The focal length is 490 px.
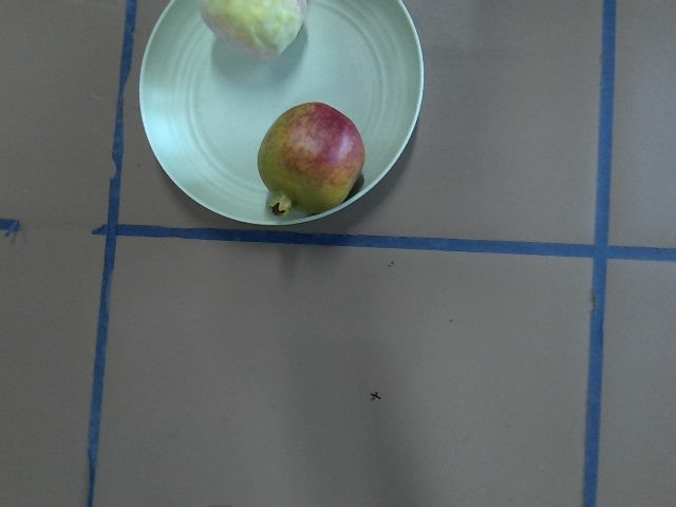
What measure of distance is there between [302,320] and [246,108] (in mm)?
184

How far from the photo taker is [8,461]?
0.427m

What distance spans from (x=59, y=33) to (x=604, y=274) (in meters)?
0.512

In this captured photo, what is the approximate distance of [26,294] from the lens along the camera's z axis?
433 millimetres

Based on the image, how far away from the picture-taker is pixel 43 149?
0.438m

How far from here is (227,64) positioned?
41.4 cm

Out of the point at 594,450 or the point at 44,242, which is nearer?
the point at 594,450

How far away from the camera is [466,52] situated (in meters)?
0.398

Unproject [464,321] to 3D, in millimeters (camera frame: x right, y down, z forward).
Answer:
(99, 55, 389)

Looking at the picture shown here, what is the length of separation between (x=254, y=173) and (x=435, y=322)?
19.2 centimetres

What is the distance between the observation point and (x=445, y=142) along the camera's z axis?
39.7 cm

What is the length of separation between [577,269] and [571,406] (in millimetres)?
105

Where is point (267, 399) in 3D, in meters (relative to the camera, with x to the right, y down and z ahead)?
(-0.059, 0.122, 0.403)

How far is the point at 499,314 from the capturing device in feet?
1.266

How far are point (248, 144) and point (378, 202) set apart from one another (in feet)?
0.392

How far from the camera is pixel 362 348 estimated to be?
0.397 meters

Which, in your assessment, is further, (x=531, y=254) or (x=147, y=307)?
(x=147, y=307)

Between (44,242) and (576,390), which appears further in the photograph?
(44,242)

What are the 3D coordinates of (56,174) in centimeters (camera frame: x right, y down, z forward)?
(-25.3, -6.9, 43.5)

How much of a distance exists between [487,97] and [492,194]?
0.260 feet

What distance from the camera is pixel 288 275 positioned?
1.335ft
